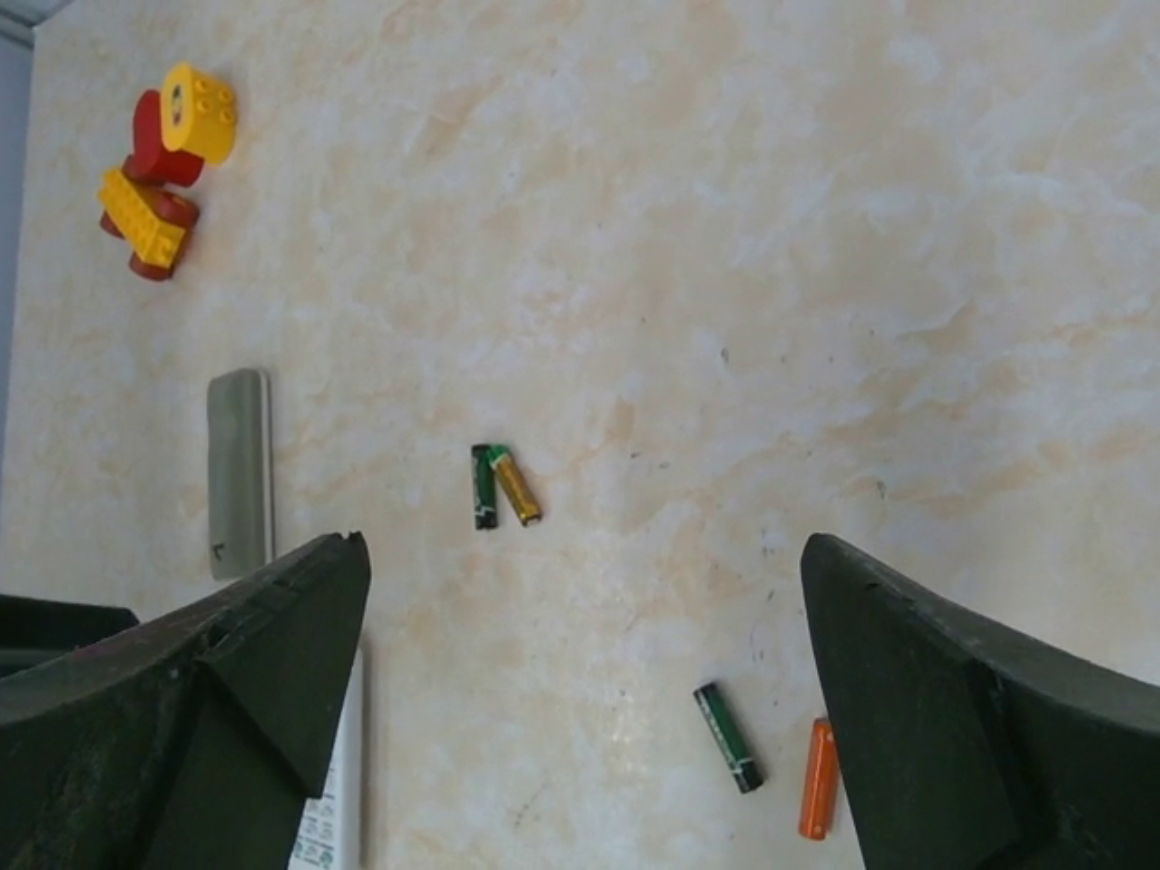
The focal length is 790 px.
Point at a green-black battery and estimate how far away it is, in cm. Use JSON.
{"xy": [707, 696], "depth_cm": 31.7}
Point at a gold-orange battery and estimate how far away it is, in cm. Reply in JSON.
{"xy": [526, 506], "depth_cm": 37.4}
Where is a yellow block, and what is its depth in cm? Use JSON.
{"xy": [194, 95], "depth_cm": 52.9}
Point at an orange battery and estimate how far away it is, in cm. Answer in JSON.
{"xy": [820, 789], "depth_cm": 28.9}
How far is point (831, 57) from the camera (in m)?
0.316
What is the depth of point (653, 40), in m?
0.364
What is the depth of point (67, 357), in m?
0.667
